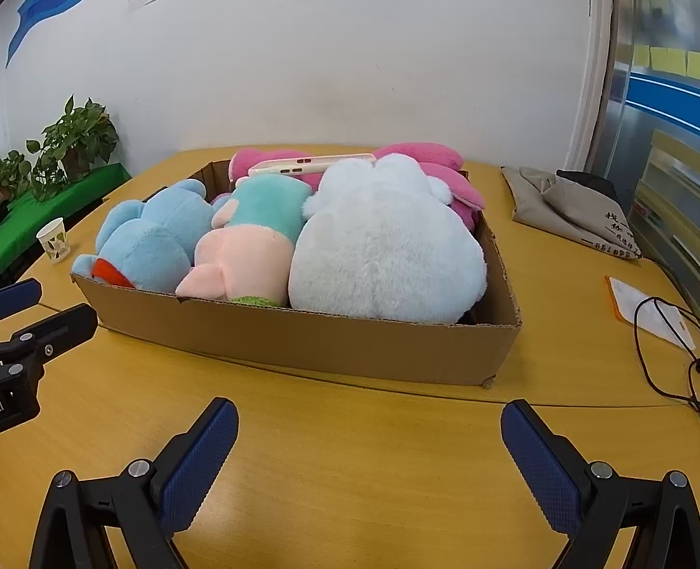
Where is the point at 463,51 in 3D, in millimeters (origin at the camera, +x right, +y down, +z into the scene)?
(287, -634, 645)

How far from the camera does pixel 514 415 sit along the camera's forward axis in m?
0.089

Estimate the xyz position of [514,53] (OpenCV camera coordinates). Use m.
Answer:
(0.427, -0.642, 0.610)

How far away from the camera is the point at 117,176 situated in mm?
1008

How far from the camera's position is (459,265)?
8.64 inches

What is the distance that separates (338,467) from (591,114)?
1061 millimetres

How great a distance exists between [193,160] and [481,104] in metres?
0.859

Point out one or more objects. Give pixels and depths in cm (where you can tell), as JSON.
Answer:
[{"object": "blue plush", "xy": [151, 240], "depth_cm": 27.6}, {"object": "white plastic case", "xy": [312, 164]}, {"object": "magenta plush", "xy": [437, 157], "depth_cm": 39.4}, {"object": "paper cup", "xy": [54, 240]}, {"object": "grey cloth bag", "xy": [576, 209], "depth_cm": 51.1}, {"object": "white plush", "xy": [385, 256], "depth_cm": 20.7}]

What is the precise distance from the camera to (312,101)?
818 mm

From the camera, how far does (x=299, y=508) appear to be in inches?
7.05

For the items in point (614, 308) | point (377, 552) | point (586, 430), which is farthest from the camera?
point (614, 308)

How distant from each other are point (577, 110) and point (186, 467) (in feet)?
3.529

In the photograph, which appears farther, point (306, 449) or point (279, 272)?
point (279, 272)

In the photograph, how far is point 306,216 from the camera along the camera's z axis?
299 mm

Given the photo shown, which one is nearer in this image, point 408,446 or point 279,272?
point 408,446

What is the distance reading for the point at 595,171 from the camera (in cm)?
71.6

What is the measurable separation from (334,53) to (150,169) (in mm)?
660

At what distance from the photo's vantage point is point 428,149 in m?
0.400
